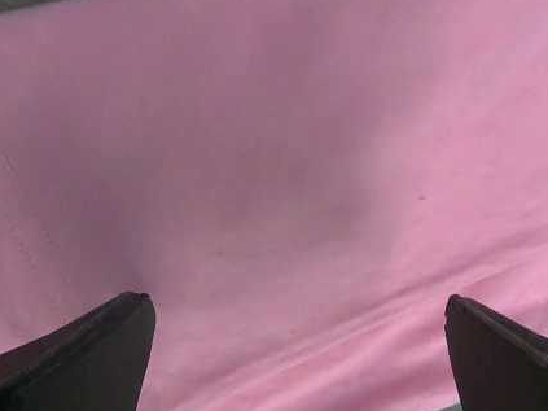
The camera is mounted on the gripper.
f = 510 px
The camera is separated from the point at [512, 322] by 11 cm.
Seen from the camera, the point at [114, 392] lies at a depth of 12 cm.
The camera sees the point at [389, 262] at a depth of 19 cm.
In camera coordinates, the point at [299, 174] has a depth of 17 cm.
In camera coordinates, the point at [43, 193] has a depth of 15 cm.
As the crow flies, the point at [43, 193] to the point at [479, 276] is 16 cm.
